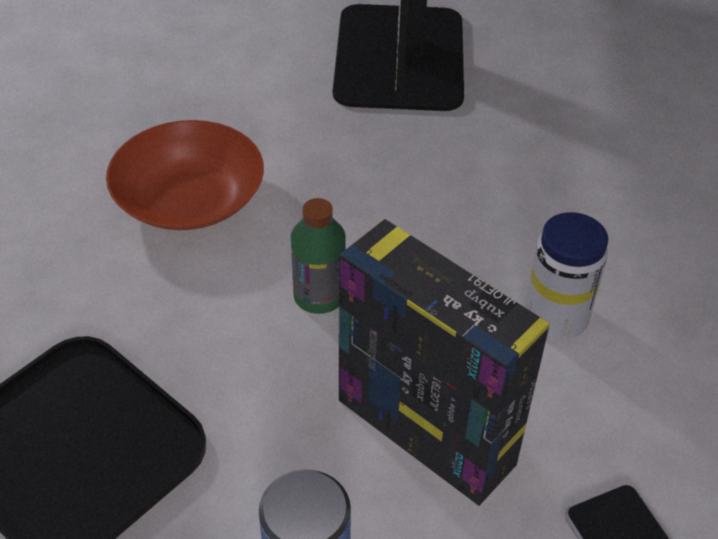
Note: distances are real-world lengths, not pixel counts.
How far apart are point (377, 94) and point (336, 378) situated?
0.445 metres

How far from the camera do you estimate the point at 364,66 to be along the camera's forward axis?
139.4 centimetres

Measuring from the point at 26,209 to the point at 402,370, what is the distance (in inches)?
21.19

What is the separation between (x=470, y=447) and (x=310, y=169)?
47.4cm

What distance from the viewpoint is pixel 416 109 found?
134.7 cm

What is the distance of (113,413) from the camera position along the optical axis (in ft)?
3.376

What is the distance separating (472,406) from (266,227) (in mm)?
417

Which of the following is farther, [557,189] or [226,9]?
[226,9]

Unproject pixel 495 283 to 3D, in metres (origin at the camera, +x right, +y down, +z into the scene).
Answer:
(0.149, 0.016, 1.154)

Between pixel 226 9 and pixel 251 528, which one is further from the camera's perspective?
pixel 226 9

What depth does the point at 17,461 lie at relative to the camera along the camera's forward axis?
991 mm

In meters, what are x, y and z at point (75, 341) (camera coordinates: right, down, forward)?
(-0.290, 0.073, 1.080)

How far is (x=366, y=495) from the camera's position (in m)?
0.976

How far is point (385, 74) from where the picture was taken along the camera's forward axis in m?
1.382

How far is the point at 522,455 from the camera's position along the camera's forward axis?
100.8 cm

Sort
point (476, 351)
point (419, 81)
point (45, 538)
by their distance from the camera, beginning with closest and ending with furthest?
point (476, 351) → point (45, 538) → point (419, 81)

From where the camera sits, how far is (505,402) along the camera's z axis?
0.860 meters
